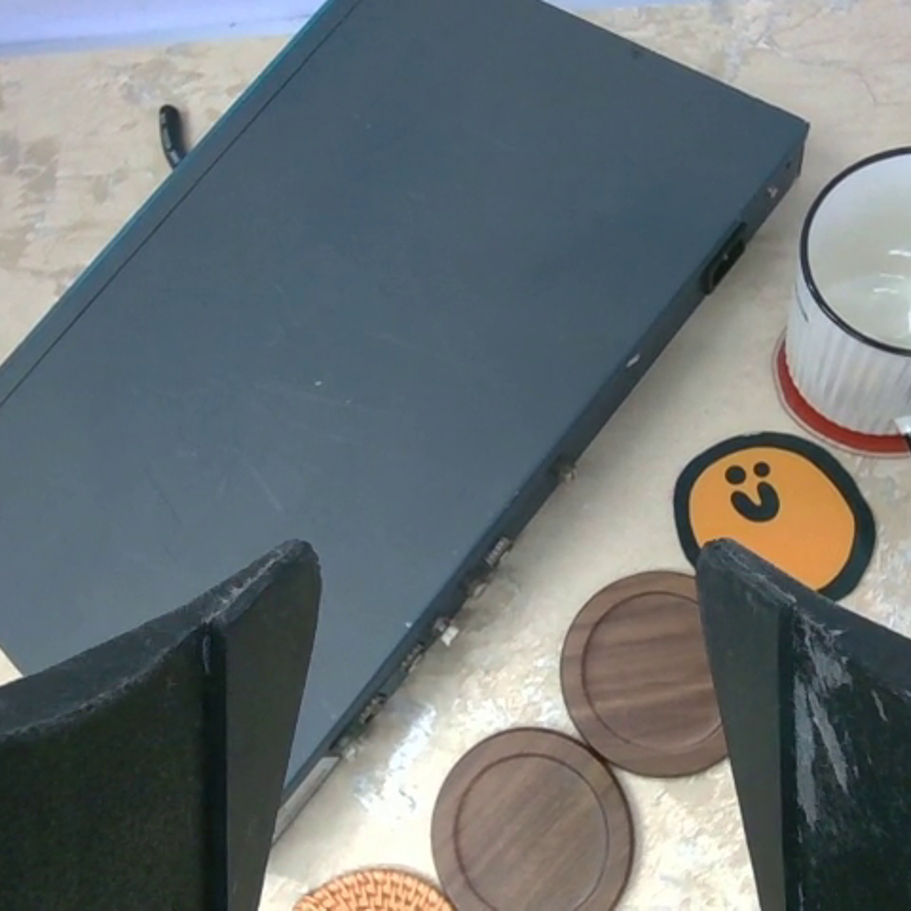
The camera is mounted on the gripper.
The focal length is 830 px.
tcp to the orange coaster at pixel column 765, row 492 along the approach axis, how far
Answer in m. A rough figure will do. Number only. 0.15
how far left or right do the fingers have to go to be in line with the orange coaster at pixel column 765, row 492
Answer in m. A rough figure will do. right by 0.12
